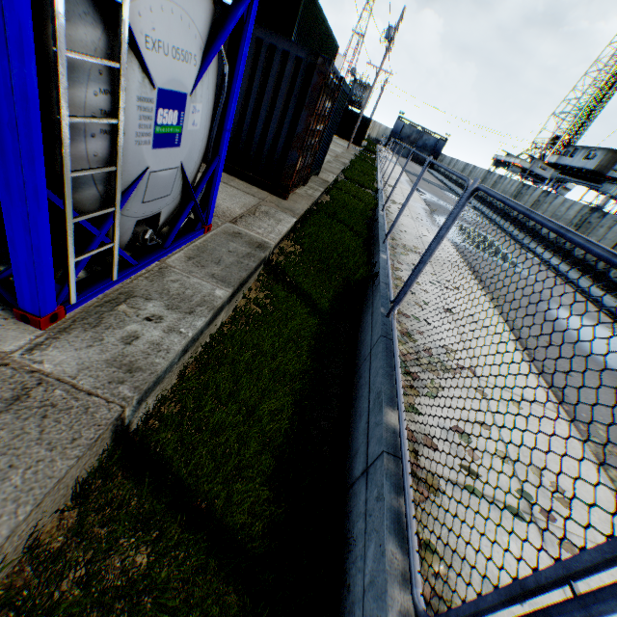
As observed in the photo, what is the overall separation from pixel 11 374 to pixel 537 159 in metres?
66.8

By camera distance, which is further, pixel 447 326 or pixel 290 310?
pixel 447 326

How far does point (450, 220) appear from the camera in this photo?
3.93 meters

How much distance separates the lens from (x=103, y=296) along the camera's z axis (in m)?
3.03

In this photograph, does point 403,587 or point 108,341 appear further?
point 108,341

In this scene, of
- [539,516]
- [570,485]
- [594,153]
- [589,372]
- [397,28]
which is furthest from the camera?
[594,153]

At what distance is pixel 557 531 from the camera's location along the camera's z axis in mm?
2811

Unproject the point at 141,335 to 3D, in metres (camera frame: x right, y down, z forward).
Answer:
(-1.53, 0.25, 2.82)

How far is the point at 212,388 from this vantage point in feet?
11.0

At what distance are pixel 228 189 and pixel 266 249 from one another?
2626mm

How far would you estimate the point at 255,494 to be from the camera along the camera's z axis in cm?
266

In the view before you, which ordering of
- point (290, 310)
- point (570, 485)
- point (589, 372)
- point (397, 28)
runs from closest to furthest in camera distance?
point (570, 485)
point (290, 310)
point (589, 372)
point (397, 28)

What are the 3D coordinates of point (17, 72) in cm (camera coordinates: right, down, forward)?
(-151, -122, 160)

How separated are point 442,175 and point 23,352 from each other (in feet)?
221

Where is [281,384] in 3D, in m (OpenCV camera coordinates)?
(-0.34, 0.98, 3.98)

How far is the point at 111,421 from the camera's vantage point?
2.14 meters

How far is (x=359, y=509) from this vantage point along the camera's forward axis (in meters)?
2.77

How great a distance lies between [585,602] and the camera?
107 cm

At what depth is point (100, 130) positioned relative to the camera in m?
2.31

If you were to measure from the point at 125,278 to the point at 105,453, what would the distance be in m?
1.82

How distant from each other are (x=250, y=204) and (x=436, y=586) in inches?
256

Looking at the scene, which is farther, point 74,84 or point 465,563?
point 465,563

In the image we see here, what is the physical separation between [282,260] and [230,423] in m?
3.25
